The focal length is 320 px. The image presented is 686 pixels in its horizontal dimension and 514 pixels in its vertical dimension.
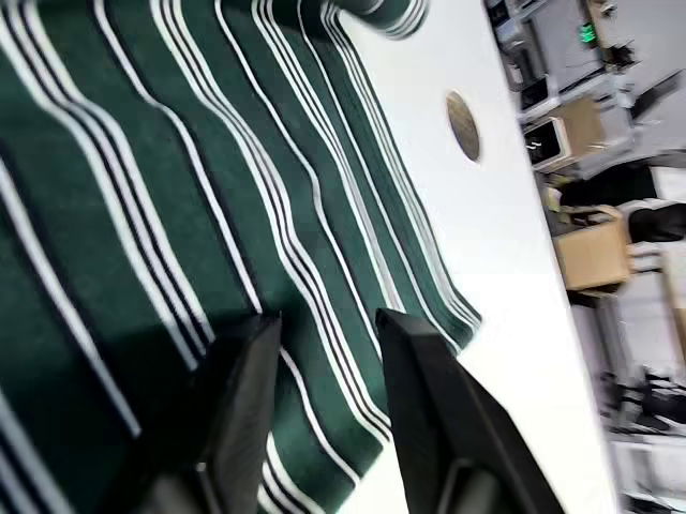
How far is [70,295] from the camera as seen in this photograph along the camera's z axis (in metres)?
0.08

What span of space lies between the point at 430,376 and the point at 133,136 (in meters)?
0.10

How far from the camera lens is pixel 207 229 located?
9.9 cm

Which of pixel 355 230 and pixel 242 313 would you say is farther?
pixel 355 230

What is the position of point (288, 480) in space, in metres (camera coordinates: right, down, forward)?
(-0.016, 0.061, 0.099)

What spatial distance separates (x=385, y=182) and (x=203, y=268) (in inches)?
4.30

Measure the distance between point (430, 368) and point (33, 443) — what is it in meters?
0.09

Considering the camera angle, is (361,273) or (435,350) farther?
(361,273)

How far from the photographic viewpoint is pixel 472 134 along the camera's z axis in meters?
0.28

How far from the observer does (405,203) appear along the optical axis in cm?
18.0

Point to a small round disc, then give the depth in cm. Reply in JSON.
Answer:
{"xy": [463, 126], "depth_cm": 26.8}

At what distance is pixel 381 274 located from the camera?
0.491ft

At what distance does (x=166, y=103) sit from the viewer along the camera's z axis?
0.10 meters

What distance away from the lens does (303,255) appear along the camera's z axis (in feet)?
0.39

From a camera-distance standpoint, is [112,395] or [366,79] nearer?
[112,395]

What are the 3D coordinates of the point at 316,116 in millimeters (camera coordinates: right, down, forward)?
(-10, -73, 145)

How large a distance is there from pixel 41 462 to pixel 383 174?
0.17m

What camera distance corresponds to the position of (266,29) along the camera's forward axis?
5.40 inches
